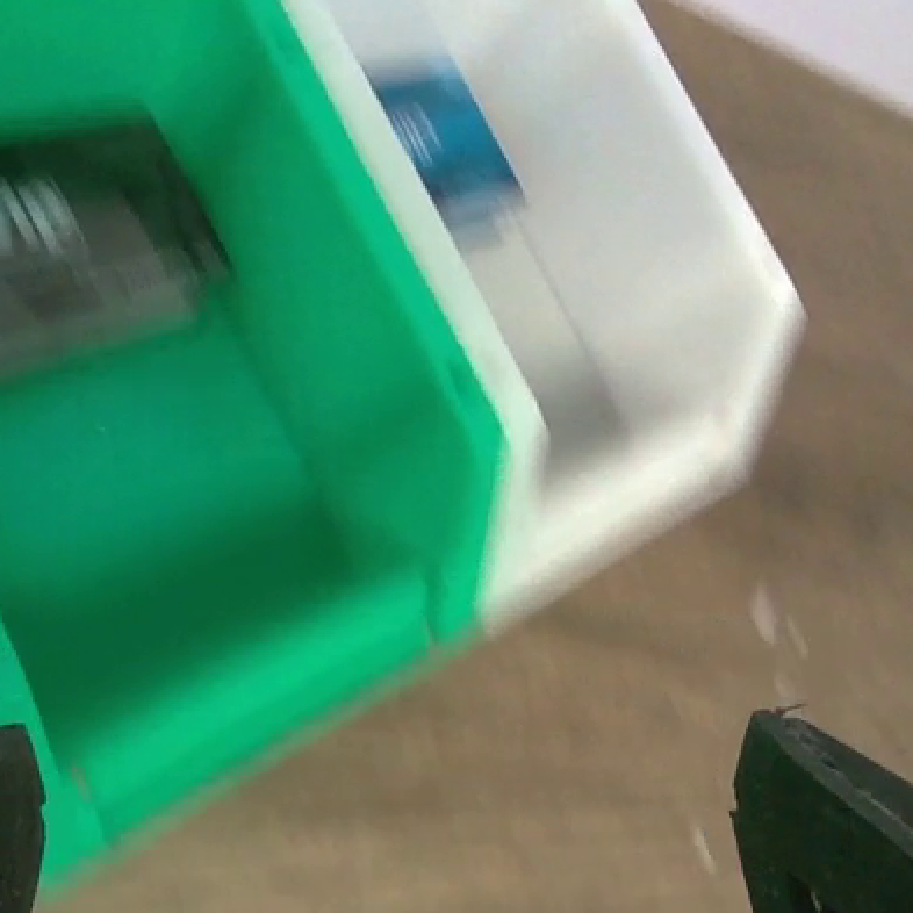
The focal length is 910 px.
[request] Tell me the sideways offset of the green plastic bin near (189, 556) relative to the end effector.
[reply] 5 centimetres to the left, approximately.
[request] gripper to the white plastic bin near (653, 344): go left or go right?
[reply] Right for the white plastic bin near (653, 344).
[request] Approach-axis distance from fingertips to the white plastic bin near (653, 344), please.
[reply] The white plastic bin near (653, 344): 22 centimetres.
[request] How far ahead of your fingertips is the green plastic bin near (189, 556), counting only the way the gripper faces?
[reply] 14 centimetres.
